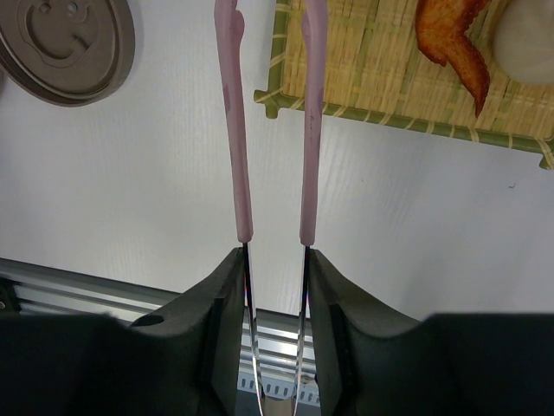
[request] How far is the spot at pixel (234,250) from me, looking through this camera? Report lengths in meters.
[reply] 0.14
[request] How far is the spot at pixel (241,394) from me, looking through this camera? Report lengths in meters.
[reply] 0.45
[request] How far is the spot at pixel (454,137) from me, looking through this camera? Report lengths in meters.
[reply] 0.25
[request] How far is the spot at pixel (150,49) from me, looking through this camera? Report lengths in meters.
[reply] 0.26
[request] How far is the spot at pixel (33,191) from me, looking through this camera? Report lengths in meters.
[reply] 0.34
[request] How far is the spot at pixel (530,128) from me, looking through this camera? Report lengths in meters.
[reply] 0.23
